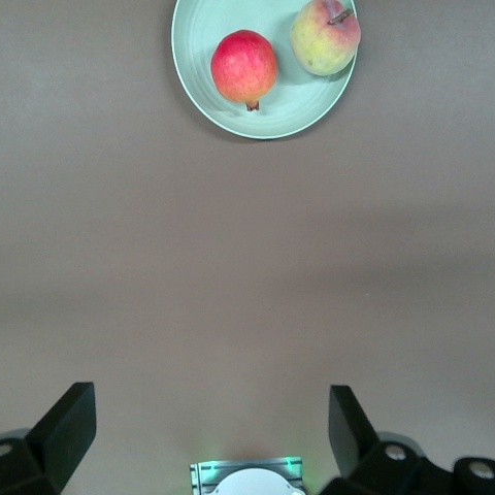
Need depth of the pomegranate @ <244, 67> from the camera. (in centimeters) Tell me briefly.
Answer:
Along the camera's viewing axis, the pomegranate @ <244, 67> is 44.0 centimeters out.
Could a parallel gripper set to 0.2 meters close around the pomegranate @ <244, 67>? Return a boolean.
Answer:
true
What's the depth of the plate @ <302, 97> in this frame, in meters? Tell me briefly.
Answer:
The plate @ <302, 97> lies at roughly 0.512 meters from the camera.
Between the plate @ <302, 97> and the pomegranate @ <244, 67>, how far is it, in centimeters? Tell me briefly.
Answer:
The distance of the pomegranate @ <244, 67> from the plate @ <302, 97> is about 10.3 centimeters.
